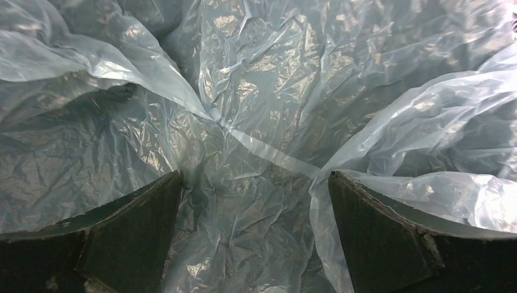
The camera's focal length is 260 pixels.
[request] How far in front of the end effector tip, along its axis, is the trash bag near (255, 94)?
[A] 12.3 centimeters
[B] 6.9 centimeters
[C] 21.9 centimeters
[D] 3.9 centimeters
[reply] D
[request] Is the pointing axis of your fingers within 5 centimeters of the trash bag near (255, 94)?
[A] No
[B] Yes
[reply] B
